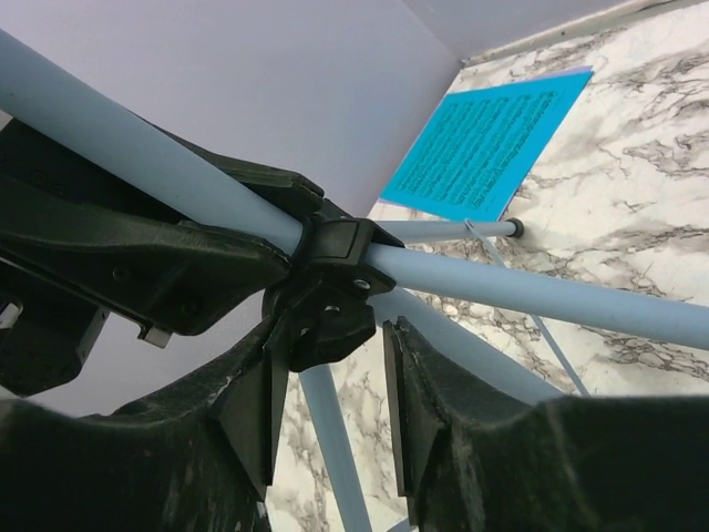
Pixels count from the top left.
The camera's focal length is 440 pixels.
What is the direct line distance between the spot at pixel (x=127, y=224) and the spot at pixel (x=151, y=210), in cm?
~1.1 cm
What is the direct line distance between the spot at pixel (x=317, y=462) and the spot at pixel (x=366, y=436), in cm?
~8.6 cm
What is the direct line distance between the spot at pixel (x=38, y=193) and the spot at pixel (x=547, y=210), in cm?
~40.4 cm
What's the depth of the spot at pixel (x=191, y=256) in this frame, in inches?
5.6 in or so.
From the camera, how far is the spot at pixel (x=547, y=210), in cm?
The depth is 42.2 cm.
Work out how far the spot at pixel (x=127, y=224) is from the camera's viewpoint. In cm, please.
Depth: 14.5 cm.
